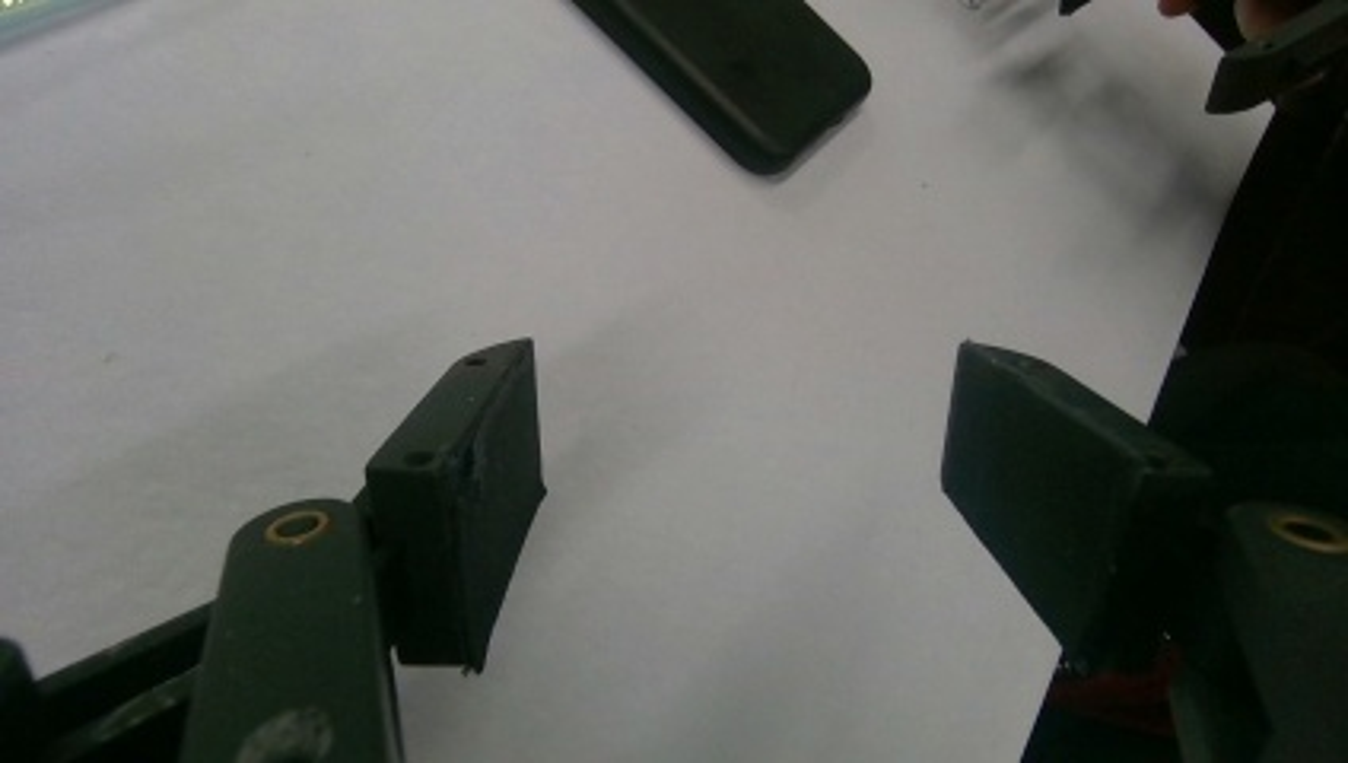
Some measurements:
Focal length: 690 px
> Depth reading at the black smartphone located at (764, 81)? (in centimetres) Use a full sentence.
The z-distance from the camera to the black smartphone located at (764, 81) is 21.0 cm.
